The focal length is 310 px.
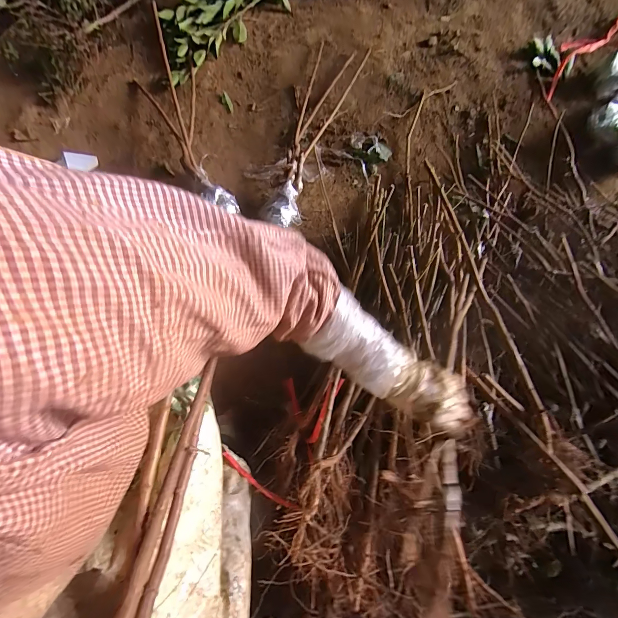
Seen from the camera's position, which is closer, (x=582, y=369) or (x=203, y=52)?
(x=582, y=369)

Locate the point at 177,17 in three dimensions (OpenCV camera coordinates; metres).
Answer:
(-0.397, -0.882, 0.933)

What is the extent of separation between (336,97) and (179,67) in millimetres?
497

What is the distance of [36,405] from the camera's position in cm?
12.8

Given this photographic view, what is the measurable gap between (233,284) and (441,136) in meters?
0.956

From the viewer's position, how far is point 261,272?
26.0 cm

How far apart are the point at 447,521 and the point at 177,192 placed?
42.3 cm

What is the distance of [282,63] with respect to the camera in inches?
38.64

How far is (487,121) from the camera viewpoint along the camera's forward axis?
90.2 centimetres

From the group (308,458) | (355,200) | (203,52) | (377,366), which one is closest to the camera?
(377,366)

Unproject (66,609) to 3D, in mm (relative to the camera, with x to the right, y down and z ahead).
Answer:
(-249, 308, 316)

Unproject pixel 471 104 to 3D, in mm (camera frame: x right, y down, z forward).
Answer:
(483, -610, 917)

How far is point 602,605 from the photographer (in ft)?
1.776

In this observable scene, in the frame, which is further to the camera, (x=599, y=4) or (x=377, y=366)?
(x=599, y=4)

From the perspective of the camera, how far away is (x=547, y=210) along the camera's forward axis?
30.89 inches

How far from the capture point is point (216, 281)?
0.723ft

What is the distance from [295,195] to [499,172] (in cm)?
54.2

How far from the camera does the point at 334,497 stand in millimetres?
533

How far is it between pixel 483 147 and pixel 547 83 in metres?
0.267

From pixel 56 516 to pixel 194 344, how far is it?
12.4 cm

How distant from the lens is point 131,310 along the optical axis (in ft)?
0.526

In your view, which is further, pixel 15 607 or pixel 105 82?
pixel 105 82

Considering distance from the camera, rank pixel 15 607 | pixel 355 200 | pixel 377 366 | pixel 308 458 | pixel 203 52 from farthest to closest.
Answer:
pixel 203 52
pixel 355 200
pixel 308 458
pixel 377 366
pixel 15 607
